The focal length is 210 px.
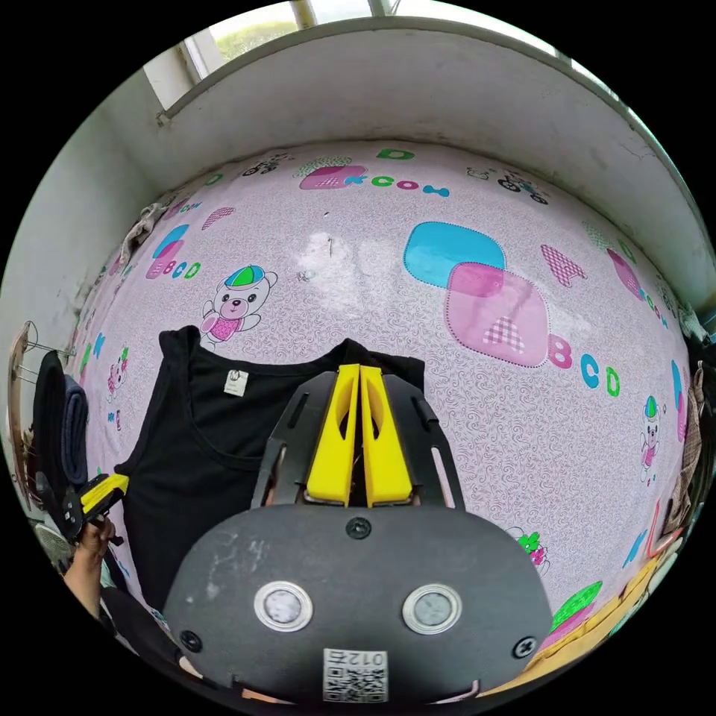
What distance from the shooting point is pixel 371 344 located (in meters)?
0.34

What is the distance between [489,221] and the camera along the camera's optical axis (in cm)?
40.2

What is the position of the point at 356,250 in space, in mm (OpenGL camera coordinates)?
(-4, 247, -405)

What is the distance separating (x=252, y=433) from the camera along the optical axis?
31.4 cm

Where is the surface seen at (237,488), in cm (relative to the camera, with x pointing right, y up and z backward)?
(-20.8, -20.6, -28.8)

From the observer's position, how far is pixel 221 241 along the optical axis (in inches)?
19.80

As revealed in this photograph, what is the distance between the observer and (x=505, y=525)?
0.23 m

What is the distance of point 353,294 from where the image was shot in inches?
14.61

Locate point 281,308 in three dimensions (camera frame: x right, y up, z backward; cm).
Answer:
(-15.1, 11.5, -38.2)

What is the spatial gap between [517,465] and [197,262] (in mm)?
928

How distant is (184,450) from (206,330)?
0.26 metres

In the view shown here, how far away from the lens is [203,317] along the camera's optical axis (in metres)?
0.41

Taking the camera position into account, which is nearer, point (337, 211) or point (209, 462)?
point (209, 462)

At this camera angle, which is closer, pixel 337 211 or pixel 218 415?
pixel 218 415

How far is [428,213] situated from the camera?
1.388ft

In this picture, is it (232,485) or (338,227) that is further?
(338,227)

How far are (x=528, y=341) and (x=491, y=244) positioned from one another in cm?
24.8

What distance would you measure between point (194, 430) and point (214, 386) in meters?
0.10

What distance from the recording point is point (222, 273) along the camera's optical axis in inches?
17.64

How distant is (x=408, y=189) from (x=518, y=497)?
30.09 inches

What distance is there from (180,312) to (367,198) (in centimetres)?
60.2
